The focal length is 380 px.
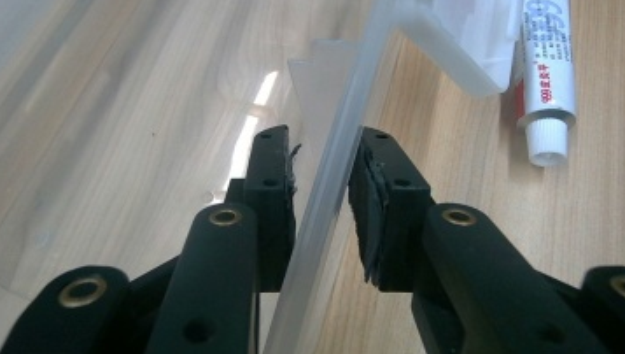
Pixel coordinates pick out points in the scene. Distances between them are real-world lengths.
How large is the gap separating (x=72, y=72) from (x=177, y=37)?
0.230 feet

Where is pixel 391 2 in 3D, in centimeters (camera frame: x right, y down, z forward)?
(2.0, -4.5, 9.8)

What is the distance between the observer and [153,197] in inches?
7.39

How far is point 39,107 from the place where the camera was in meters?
0.22

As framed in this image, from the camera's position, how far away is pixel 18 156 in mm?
206

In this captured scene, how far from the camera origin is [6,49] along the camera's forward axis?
0.24 metres

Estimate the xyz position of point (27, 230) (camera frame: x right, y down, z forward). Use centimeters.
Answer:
(-14.7, 2.8, 18.8)

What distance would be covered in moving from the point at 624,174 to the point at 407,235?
0.470 ft

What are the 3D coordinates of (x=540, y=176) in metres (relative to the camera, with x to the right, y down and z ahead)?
(0.100, -0.001, 0.172)

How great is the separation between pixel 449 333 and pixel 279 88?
16.2 centimetres

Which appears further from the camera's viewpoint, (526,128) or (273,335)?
(526,128)

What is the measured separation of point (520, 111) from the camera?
17.3cm

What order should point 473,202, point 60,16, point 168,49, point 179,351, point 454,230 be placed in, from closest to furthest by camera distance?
point 179,351 → point 454,230 → point 473,202 → point 168,49 → point 60,16

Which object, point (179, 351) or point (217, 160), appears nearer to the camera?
point (179, 351)

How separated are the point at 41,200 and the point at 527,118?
0.796 feet

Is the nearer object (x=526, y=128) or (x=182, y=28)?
(x=526, y=128)

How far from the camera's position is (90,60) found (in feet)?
0.75

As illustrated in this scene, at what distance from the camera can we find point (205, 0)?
0.24 m

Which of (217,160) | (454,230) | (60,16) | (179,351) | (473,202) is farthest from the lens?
(60,16)

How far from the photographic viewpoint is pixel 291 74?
205 mm

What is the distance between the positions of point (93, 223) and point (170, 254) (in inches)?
1.85

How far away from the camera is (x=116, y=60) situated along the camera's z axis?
0.23 m

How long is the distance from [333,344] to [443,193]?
80 millimetres
